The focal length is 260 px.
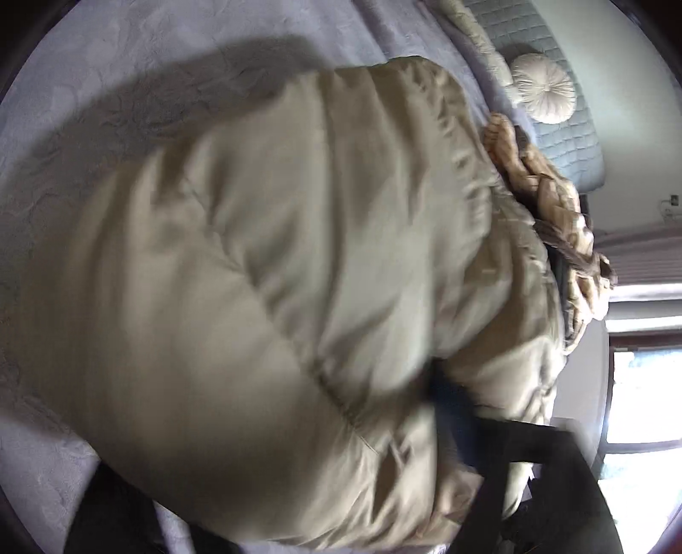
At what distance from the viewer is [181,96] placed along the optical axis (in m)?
0.082

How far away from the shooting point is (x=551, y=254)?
0.345 meters

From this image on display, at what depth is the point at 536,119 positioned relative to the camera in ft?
2.819

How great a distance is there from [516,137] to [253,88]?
62.7 cm

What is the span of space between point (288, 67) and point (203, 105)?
0.234ft

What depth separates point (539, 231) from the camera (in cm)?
34.3

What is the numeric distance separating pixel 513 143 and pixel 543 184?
101 mm

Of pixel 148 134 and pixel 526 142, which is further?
pixel 526 142

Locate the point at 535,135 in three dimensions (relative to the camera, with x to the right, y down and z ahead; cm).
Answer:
(101.9, -83.2, 93.5)

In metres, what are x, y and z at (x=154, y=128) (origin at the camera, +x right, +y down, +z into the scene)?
(-0.084, -0.072, 0.077)

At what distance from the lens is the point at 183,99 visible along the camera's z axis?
8.3cm

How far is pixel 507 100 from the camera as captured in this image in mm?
464

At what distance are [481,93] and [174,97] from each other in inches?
29.33

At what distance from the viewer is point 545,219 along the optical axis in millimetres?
358

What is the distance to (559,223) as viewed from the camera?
337 millimetres
